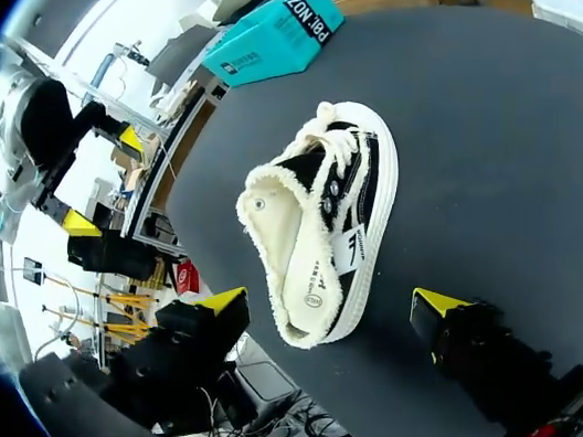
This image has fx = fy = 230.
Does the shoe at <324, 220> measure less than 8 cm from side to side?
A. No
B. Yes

A. No

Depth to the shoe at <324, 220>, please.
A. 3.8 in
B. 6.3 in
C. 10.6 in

B. 6.3 in

